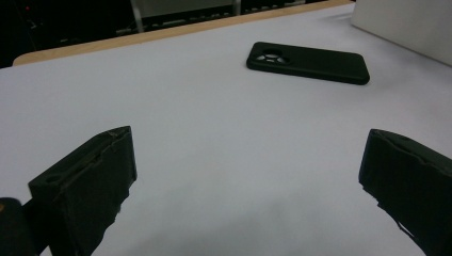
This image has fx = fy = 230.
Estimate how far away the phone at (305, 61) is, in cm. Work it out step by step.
True size ≈ 16.1 cm
Endpoints: (250, 53), (367, 70)
Apparent size = √((367 − 250)² + (70 − 53)²) = 118 px
Distance from the camera = focal length × true size / apparent size = 230 × 16.1 / 118 = 31.4 cm
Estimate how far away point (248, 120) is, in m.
0.250
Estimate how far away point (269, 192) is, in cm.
18.6
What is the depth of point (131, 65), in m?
0.333
